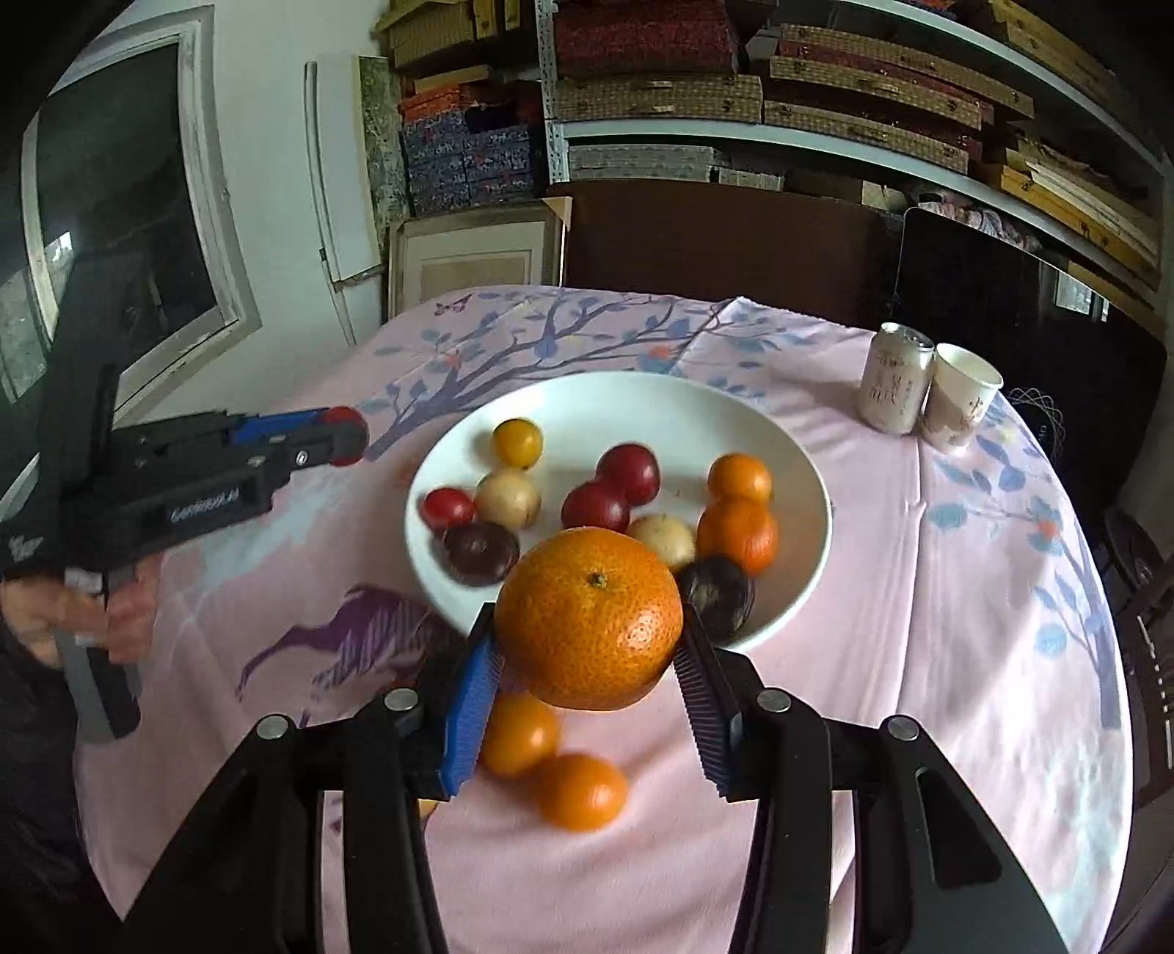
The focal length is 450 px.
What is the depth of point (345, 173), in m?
1.008
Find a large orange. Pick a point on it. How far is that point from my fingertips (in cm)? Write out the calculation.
Where the fingertips would meet: at (594, 624), depth ≈ 12.9 cm
Large orange: at (588, 617), depth ≈ 9.4 cm
Ahead = object depth - fingertip depth = 9.4 - 12.9 = -3.5 cm
Right of the fingertips ≈ -0.1 cm
Down from the fingertips ≈ -1.2 cm
Distance = √(ahead² + right² + down²) = √((-3.5)² + (-0.1)² + (-1.2)²) = 3.7 cm
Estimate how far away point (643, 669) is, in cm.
9.6
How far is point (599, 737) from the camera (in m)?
0.191
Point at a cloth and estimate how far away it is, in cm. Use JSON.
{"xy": [955, 607], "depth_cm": 21.0}
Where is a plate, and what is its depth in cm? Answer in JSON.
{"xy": [690, 422], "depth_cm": 34.0}
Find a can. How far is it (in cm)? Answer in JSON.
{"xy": [894, 382], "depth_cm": 31.6}
